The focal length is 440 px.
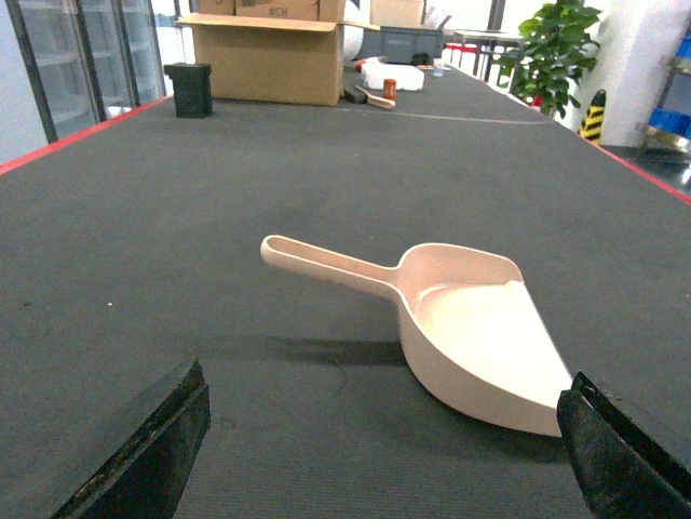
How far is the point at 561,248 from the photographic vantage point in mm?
633

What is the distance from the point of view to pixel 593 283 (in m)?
0.541

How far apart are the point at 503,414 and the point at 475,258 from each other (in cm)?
21.5

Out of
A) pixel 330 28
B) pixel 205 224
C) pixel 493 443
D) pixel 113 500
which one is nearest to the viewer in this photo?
pixel 113 500

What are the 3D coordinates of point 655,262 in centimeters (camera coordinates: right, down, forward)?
(42.0, -1.0, 60.5)

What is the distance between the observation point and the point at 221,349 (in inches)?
15.76

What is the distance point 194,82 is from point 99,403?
103.4 centimetres

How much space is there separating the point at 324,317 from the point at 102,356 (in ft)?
0.678

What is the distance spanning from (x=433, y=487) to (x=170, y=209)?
1.843 feet

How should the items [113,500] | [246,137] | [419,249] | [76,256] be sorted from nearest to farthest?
[113,500] → [419,249] → [76,256] → [246,137]

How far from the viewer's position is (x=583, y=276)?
0.557 meters

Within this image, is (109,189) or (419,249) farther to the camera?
(109,189)

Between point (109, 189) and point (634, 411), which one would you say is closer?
point (634, 411)

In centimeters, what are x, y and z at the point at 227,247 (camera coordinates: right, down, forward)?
(-16.9, -3.0, 57.2)

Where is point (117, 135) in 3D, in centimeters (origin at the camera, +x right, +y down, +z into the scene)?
(-55.8, -31.4, 100.8)

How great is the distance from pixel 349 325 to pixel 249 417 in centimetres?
14.0

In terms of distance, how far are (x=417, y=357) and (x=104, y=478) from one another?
0.306 meters

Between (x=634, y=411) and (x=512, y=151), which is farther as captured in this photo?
(x=512, y=151)

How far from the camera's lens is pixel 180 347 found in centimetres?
40.0

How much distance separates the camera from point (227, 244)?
57.9 centimetres

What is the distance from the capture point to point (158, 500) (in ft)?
0.262

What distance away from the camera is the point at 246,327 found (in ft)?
1.412

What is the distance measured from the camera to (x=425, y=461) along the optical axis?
0.314 meters
